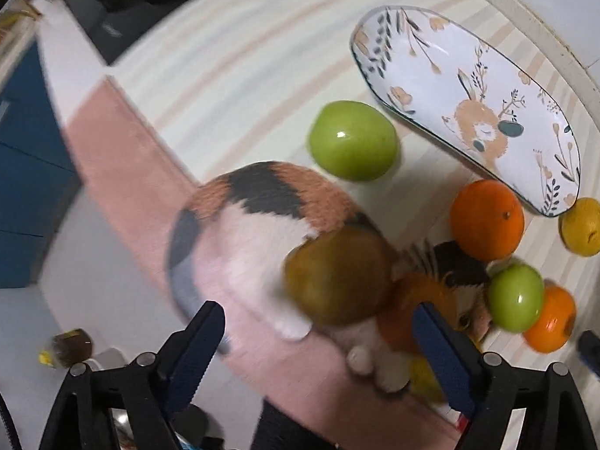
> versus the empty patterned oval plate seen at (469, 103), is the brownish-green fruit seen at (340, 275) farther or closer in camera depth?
Closer.
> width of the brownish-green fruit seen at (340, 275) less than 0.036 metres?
No.
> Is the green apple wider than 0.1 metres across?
No.
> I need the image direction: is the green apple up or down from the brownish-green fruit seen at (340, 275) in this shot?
Up.
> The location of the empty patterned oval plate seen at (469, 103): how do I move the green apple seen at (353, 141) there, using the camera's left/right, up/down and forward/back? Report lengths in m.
Right 0.123 metres, then up 0.066 metres, then forward 0.050 metres.
